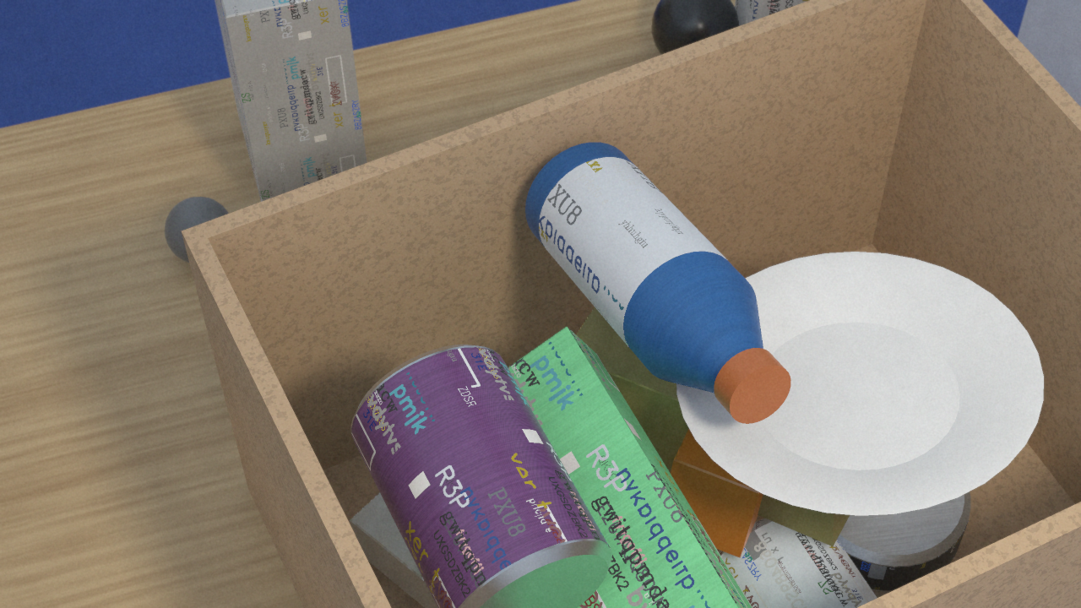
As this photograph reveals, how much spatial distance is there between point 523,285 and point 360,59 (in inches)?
11.66

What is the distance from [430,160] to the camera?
0.829 m

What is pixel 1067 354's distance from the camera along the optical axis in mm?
916

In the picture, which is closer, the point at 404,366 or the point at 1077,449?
the point at 404,366

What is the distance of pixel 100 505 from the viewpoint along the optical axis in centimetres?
97.2

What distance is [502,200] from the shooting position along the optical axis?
877mm

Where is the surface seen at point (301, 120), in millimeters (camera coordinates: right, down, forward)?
(-135, -104, 1025)

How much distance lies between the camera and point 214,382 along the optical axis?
1019 millimetres

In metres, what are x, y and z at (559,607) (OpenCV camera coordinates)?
(0.008, 0.127, 0.760)

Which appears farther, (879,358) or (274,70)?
(274,70)

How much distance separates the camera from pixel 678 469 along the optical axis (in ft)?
2.759

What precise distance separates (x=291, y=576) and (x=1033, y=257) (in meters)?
0.410

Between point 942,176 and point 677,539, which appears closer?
point 677,539

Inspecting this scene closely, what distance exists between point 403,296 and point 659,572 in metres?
0.212

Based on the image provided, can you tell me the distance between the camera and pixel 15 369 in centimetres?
102.6

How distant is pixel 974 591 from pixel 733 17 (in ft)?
1.698

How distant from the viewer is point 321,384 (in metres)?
0.921
